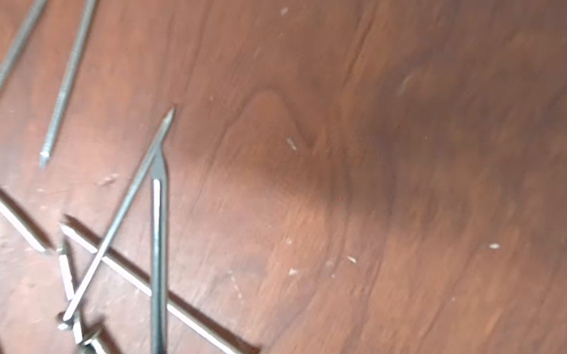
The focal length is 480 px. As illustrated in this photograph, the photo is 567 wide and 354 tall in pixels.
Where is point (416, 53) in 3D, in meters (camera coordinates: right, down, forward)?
(0.033, -0.031, 0.136)

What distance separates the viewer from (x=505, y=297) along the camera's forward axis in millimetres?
159

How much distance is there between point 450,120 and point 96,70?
3.88 inches

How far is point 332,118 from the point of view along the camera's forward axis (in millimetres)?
139

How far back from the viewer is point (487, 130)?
0.474 feet

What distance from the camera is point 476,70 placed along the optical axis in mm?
139

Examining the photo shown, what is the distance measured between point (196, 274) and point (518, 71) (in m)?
0.102

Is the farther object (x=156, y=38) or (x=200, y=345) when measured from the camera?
(x=200, y=345)

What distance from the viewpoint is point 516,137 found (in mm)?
146

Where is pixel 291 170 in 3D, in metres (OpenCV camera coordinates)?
(0.001, -0.002, 0.142)

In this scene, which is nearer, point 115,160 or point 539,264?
point 115,160

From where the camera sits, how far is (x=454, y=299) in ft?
0.518

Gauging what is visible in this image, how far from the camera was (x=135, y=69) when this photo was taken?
0.129 meters

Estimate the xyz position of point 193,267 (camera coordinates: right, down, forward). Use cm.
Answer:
(-2.9, 2.6, 14.7)

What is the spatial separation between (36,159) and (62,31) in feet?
0.124

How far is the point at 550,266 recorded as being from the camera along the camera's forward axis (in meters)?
0.157

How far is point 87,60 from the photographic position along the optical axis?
12.7 centimetres

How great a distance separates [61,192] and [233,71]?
0.063m

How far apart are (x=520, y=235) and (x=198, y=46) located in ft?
0.333
